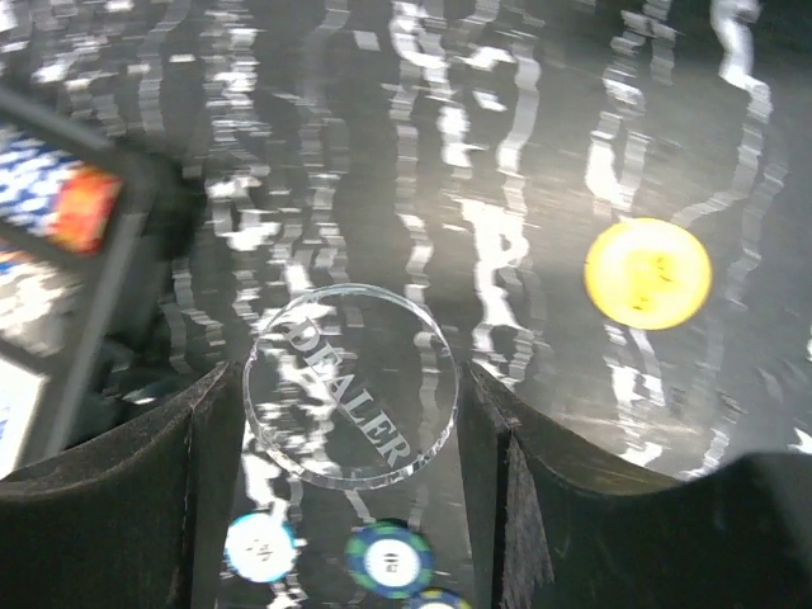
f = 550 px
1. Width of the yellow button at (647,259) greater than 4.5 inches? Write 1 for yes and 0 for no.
0
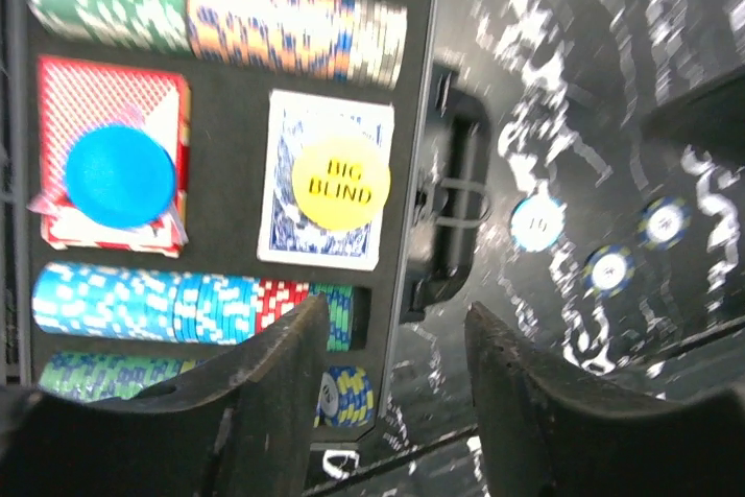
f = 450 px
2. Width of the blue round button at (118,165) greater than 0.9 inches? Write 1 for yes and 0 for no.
1
